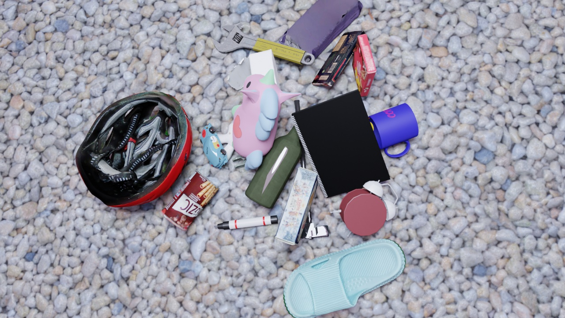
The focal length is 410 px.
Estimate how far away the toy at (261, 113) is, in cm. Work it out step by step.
Edges: (273, 70), (233, 147)
Physical size across the view: about 18.1 cm
Size in the image = sqrt((273 - 233)^2 + (147 - 70)^2) = 87 px
Depth = focal length * physical size / size in the image = 410 * 18.1 / 87 = 85.3 cm
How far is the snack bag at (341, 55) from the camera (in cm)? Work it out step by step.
Edges: (356, 31), (320, 85)
Physical size across the view: about 15.4 cm
Size in the image = sqrt((356 - 320)^2 + (85 - 31)^2) = 65 px
Depth = focal length * physical size / size in the image = 410 * 15.4 / 65 = 97.1 cm
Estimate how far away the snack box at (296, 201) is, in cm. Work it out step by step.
Edges: (309, 169), (286, 243)
Physical size across the view: about 15.8 cm
Size in the image = sqrt((309 - 286)^2 + (243 - 169)^2) = 77 px
Depth = focal length * physical size / size in the image = 410 * 15.8 / 77 = 84.1 cm
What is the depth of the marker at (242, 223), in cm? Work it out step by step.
Edges: (215, 227), (278, 219)
Physical size across the view: about 14.3 cm
Size in the image = sqrt((278 - 215)^2 + (227 - 219)^2) = 64 px
Depth = focal length * physical size / size in the image = 410 * 14.3 / 64 = 91.6 cm
